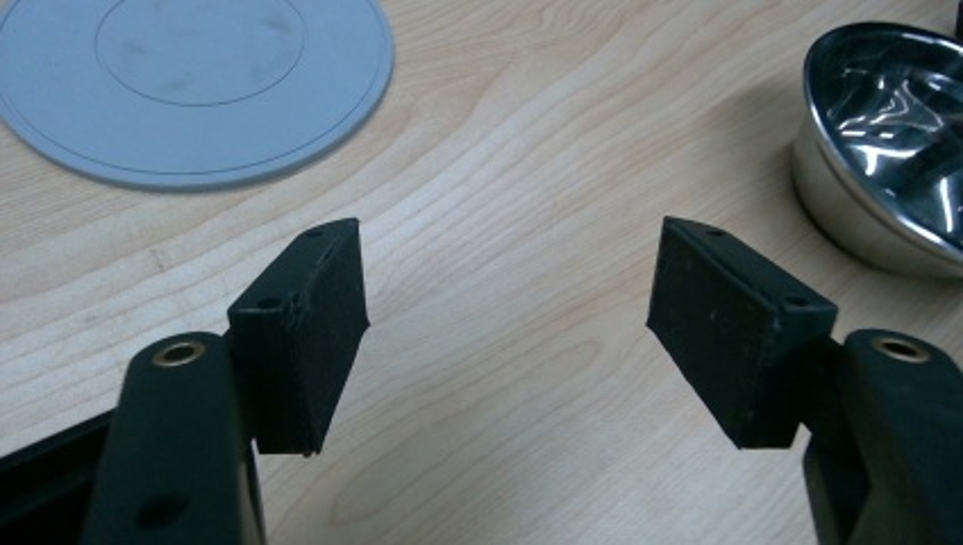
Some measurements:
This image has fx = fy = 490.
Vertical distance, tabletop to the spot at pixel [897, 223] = 1.6 inches
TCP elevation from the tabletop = 2.9 inches
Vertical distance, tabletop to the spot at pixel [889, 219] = 1.6 inches
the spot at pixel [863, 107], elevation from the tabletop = 0.7 inches
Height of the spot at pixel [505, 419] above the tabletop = 0.0 inches
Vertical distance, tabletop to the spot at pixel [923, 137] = 0.6 inches
